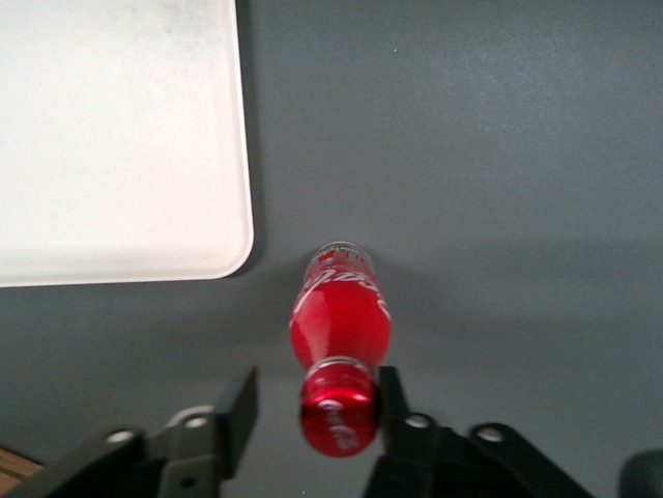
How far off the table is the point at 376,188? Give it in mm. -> 0
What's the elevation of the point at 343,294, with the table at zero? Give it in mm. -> 118
